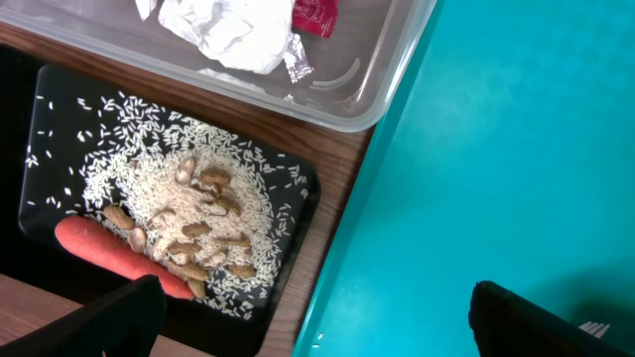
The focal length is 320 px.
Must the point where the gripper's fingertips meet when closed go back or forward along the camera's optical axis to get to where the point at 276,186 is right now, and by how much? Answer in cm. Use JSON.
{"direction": "forward", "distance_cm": 17.7}

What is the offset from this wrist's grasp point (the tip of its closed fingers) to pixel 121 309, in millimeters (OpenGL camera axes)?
(-46, 3, 20)

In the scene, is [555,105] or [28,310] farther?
[28,310]

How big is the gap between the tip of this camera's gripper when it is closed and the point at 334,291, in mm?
208

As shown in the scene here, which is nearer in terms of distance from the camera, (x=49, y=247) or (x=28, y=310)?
(x=49, y=247)

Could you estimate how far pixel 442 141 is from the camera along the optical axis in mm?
253

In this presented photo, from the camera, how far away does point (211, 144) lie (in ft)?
0.880

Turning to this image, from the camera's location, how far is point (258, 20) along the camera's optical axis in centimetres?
20.0

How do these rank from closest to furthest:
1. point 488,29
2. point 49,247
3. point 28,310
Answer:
point 488,29
point 49,247
point 28,310

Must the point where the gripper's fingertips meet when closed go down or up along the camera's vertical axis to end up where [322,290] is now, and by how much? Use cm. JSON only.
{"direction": "down", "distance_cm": 6.6}

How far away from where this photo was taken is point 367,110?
0.789ft

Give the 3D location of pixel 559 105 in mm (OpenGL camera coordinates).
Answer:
(180, 56, -239)

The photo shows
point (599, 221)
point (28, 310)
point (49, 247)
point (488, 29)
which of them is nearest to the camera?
point (488, 29)

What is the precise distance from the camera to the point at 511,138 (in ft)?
0.813

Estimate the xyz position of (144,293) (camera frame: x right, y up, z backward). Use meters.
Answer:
(-0.046, -0.030, -0.085)

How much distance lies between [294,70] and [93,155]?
7.61 inches

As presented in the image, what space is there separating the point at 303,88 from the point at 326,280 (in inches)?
6.52

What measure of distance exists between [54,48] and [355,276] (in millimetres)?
321

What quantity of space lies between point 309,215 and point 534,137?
0.188 m

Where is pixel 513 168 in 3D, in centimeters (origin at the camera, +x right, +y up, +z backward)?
(15.3, 0.9, -25.3)

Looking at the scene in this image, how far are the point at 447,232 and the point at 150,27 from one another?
0.961 ft

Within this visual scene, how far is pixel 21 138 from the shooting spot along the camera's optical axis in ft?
0.921

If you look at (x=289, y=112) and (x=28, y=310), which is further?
(x=28, y=310)

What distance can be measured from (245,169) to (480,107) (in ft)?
0.631

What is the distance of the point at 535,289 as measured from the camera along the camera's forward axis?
273 millimetres

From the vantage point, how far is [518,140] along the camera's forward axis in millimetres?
248

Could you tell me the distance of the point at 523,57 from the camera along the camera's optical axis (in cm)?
23.4
